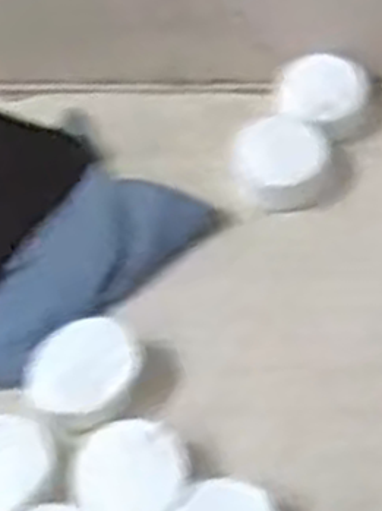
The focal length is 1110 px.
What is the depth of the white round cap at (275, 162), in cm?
59.3
